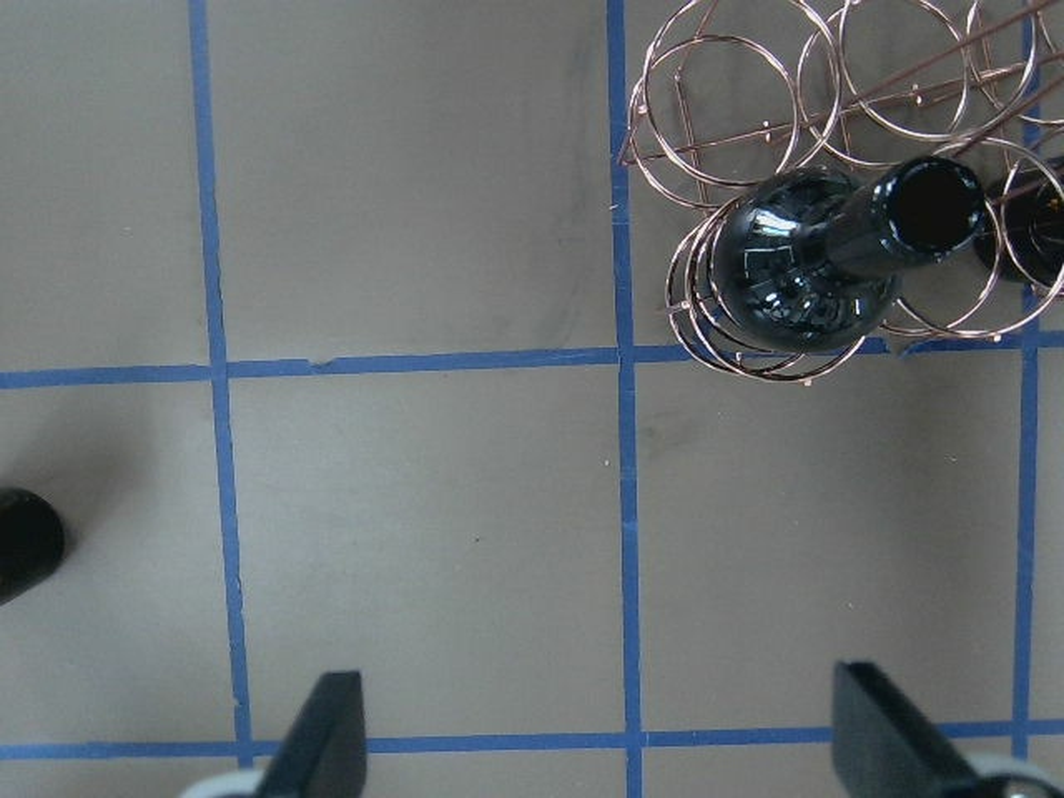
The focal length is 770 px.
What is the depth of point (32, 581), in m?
0.447
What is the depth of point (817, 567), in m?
0.464
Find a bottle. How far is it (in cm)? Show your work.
Position in the image: (815, 253)
Endpoints: (784, 174), (896, 296)
Size in the image = sqrt((896 - 784)**2 + (296 - 174)**2) = 166 px
Actual size ~ 6.2 cm
Distance from the camera = focal length * actual size / size in the image = 770 * 6.2 / 166 = 28.8 cm
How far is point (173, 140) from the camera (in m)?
0.449
